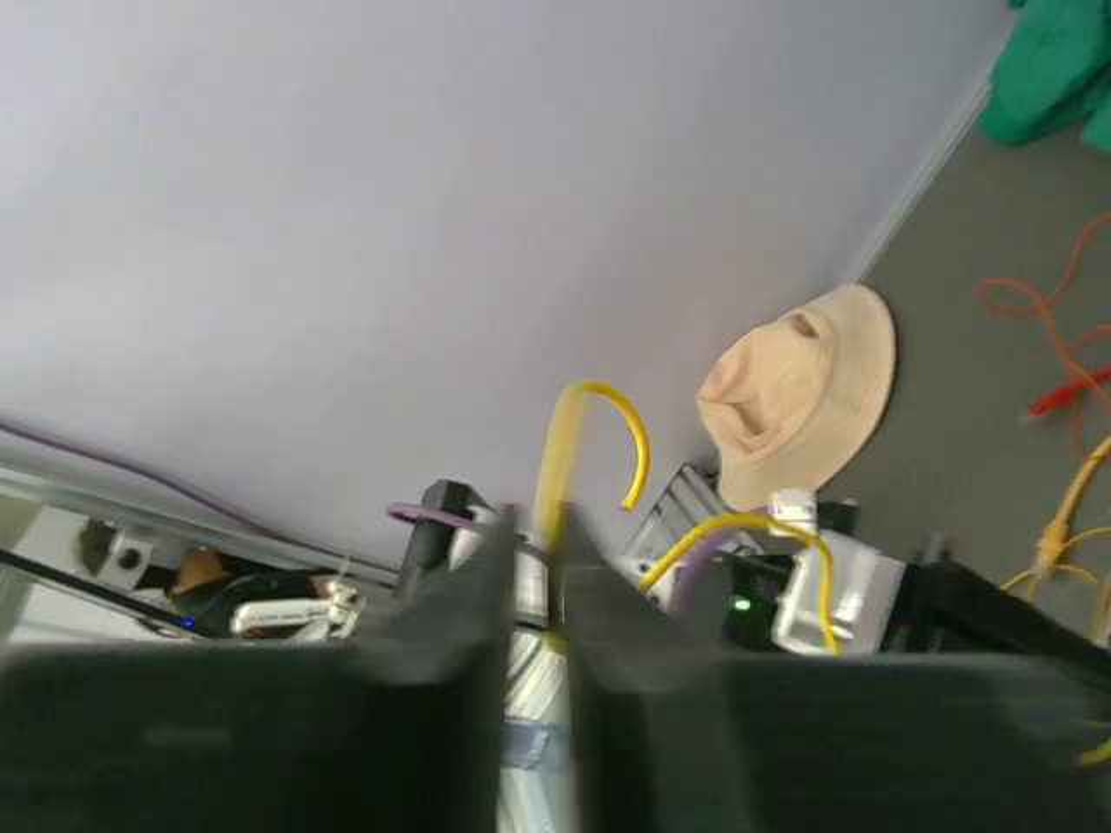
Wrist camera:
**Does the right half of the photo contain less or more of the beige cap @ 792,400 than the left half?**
more

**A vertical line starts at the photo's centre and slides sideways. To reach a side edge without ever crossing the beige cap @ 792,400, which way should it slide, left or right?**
left

